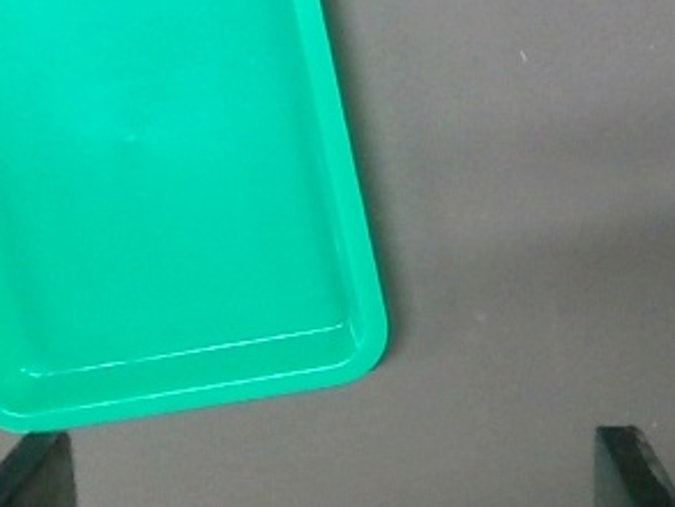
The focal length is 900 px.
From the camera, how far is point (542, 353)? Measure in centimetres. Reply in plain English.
I'd say 55.5 cm.
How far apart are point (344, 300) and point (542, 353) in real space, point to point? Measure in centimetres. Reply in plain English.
I get 12.7 cm.
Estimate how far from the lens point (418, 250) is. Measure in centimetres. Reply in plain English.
54.1 cm, roughly.
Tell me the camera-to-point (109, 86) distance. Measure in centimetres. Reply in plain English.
Roughly 52.4 cm from the viewpoint.
